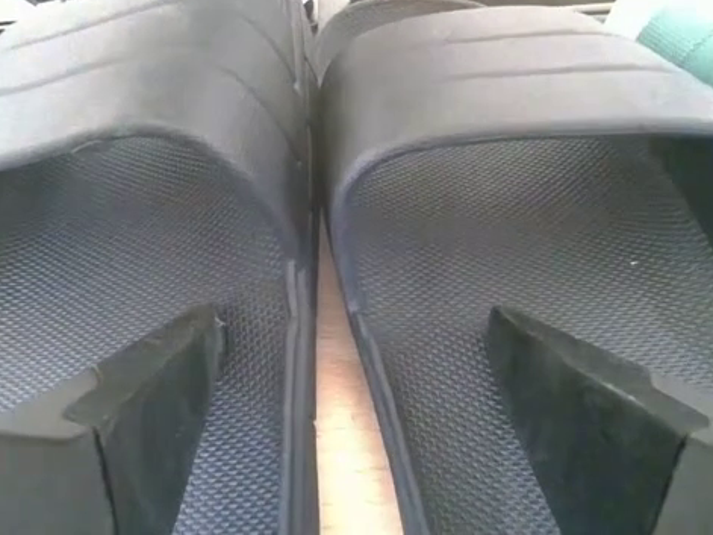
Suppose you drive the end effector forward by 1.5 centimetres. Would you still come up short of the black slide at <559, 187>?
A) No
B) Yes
B) Yes
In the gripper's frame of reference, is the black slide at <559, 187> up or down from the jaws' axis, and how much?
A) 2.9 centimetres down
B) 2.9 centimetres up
B) 2.9 centimetres up
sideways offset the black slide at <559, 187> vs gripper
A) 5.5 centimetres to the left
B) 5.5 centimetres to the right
B) 5.5 centimetres to the right
